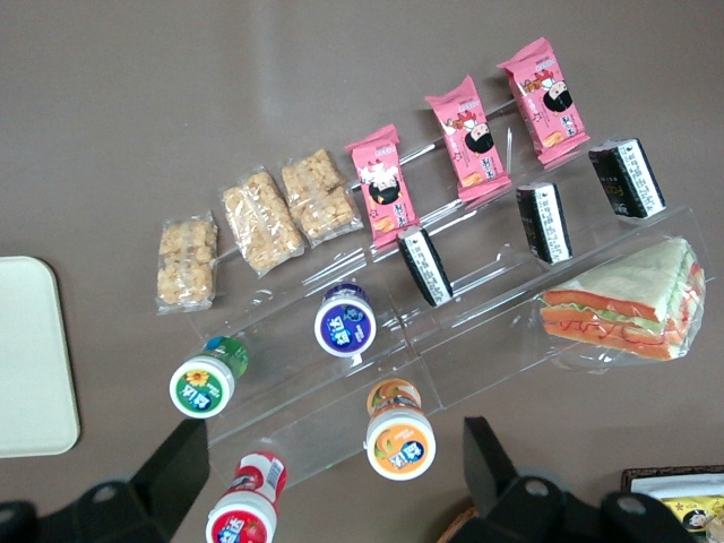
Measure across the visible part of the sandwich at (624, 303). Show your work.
True size ≈ 8.4 cm
Edge pixels: (609, 263), (646, 356)
Size in the image = √((646 − 609)² + (356 − 263)²) = 100 px
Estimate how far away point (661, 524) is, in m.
0.084
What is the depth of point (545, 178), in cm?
53.2
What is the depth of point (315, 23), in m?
0.509
